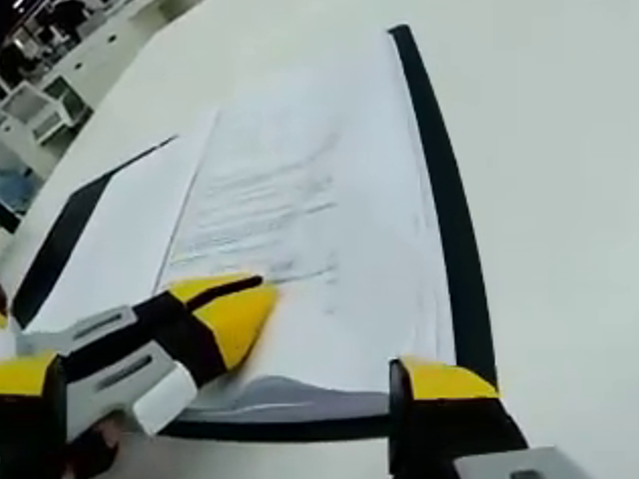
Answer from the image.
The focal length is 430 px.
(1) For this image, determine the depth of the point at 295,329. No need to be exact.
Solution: 20 centimetres
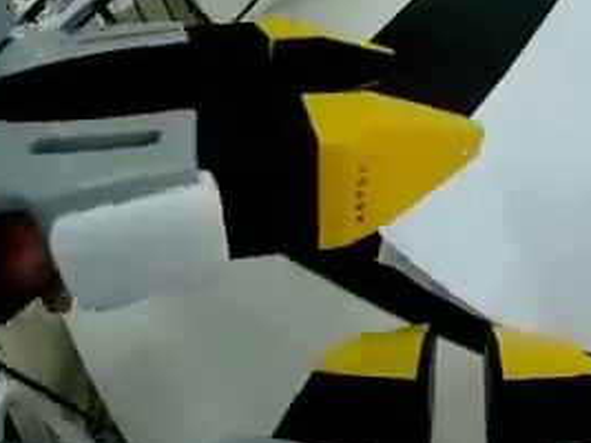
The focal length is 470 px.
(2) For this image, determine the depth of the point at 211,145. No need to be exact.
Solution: 8 centimetres
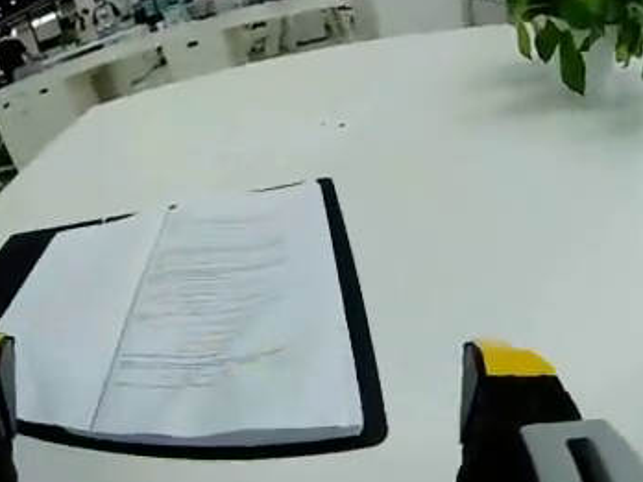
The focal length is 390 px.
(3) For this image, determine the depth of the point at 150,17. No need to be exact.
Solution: 450 centimetres
